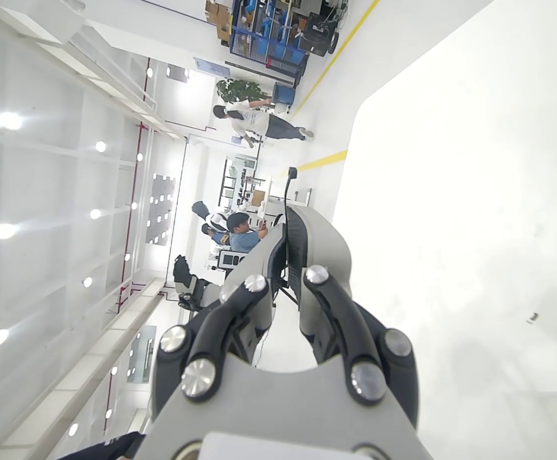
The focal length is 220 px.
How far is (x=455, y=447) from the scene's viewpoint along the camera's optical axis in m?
0.251

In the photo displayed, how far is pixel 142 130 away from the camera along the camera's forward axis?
6711 millimetres

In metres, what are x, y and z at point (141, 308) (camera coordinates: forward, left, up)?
(6.517, 3.886, -2.195)

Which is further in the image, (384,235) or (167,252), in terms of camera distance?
(167,252)

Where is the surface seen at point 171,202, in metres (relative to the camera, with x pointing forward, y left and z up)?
(7.112, 3.373, 0.909)

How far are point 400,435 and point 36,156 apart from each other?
5.957m

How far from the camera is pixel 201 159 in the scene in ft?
23.178

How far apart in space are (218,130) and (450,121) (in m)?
7.645

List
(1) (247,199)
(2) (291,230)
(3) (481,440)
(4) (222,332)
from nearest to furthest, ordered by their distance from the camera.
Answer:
1. (4) (222,332)
2. (2) (291,230)
3. (3) (481,440)
4. (1) (247,199)

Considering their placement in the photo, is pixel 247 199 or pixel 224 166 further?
pixel 224 166

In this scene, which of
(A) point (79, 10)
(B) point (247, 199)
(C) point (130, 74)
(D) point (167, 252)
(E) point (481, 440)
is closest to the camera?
(E) point (481, 440)

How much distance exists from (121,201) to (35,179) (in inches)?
88.85

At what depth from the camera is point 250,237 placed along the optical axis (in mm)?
2447

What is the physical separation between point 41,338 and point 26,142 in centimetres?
364.6

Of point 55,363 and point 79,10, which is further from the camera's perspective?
point 55,363

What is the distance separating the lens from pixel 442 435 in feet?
0.873

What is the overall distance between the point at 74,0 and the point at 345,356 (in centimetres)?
634.0

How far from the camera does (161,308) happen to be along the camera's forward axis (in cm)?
661.6

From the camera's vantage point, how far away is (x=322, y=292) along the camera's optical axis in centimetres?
8.1

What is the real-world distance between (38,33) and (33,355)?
18.420 ft

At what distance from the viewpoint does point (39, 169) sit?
4067 mm

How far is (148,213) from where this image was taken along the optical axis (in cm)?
701.6

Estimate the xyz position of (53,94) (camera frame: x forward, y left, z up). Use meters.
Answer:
(4.133, 4.159, 2.506)
